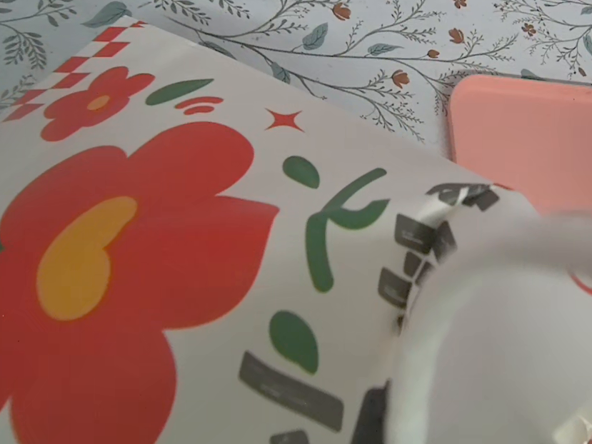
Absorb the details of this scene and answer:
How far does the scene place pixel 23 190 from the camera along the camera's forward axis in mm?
210

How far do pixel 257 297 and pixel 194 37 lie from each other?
0.279 metres

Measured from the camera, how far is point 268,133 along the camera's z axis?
193 mm

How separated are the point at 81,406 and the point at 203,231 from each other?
0.051 meters

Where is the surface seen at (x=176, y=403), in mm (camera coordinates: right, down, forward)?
(-28, 41, 138)

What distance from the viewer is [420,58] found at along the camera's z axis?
38.6 centimetres

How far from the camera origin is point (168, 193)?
181 millimetres

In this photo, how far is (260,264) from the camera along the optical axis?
150 mm

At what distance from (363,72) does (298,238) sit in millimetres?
260

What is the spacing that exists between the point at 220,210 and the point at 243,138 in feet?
0.123

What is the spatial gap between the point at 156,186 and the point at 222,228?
0.122ft

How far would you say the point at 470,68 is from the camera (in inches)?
15.33

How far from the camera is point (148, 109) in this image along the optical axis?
0.224m

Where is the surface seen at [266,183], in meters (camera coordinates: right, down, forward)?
(-0.009, -0.014, 0.174)

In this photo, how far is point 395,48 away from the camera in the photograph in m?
0.386

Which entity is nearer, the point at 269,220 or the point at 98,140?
the point at 269,220

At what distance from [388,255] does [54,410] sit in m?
0.093

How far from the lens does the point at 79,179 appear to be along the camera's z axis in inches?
7.93

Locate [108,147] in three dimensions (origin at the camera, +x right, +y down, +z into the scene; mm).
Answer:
(-73, -30, 212)
